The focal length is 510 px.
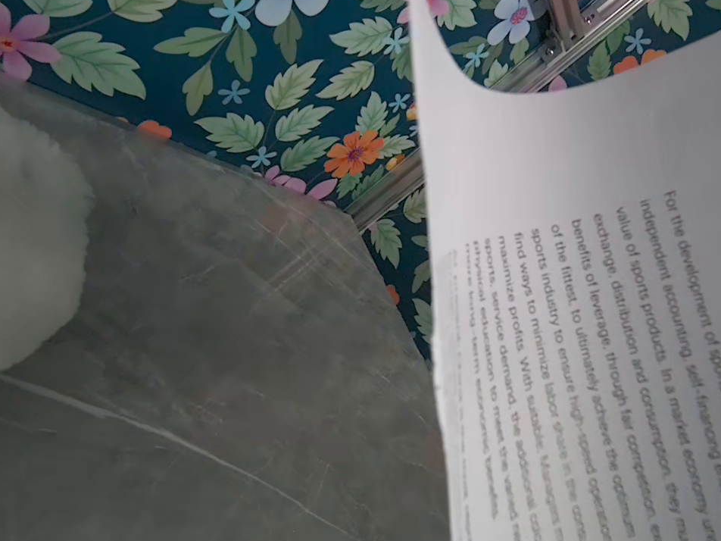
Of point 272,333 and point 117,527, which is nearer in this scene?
point 117,527

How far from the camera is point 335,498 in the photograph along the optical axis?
0.42 m

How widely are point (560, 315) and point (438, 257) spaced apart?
0.108 feet

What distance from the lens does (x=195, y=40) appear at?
1.588 feet

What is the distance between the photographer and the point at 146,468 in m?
0.32

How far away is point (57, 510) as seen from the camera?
0.910 ft

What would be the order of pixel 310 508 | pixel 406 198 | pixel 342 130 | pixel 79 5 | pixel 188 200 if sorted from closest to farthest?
pixel 310 508
pixel 79 5
pixel 188 200
pixel 342 130
pixel 406 198

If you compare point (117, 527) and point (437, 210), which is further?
point (117, 527)

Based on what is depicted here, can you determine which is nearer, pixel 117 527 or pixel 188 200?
pixel 117 527

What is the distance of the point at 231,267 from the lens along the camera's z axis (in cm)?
48.8

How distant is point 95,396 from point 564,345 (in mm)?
292

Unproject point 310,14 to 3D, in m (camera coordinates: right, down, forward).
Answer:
(-0.041, -0.224, 0.506)

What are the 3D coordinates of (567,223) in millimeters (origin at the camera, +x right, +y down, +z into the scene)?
(53, -11, 123)

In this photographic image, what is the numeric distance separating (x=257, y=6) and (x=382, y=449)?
397 millimetres

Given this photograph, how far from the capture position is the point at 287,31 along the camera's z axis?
51.0 cm

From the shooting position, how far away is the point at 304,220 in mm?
632

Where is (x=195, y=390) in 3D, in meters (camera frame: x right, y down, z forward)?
(-0.109, 0.079, 0.382)

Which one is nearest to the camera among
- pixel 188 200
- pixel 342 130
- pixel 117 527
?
pixel 117 527

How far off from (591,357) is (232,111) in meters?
0.51

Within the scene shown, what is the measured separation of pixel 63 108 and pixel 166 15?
0.339 ft

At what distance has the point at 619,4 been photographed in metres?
0.64

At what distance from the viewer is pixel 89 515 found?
0.936 feet

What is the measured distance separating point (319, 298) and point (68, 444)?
29.6 cm
